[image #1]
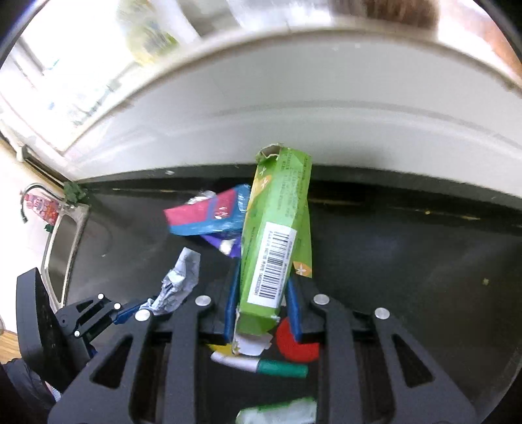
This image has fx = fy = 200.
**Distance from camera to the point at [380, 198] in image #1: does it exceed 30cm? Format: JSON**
{"answer": false}

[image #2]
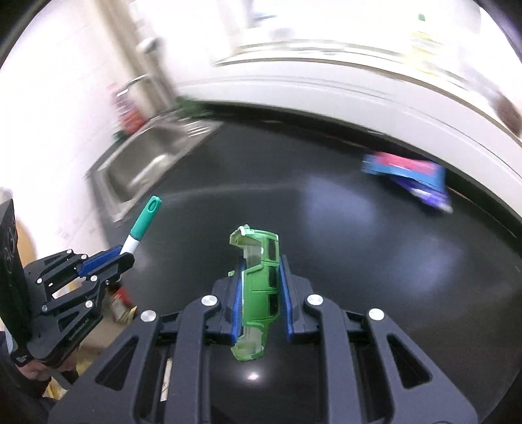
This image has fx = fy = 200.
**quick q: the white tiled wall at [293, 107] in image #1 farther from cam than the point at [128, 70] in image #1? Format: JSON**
{"answer": false}

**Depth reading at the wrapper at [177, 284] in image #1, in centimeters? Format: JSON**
{"answer_cm": 14.1}

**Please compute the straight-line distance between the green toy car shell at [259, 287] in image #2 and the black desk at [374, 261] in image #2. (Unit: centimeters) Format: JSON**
{"answer_cm": 21.1}

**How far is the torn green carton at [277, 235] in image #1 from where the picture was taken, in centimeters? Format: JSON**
{"answer_cm": 9.4}

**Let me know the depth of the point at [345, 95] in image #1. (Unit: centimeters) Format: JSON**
{"answer_cm": 11.1}

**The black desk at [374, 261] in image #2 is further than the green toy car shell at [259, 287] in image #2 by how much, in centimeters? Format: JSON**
{"answer_cm": 13.8}

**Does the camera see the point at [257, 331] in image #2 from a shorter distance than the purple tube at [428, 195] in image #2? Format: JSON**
{"answer": true}

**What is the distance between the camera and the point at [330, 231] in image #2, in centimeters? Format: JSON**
{"answer_cm": 28.2}

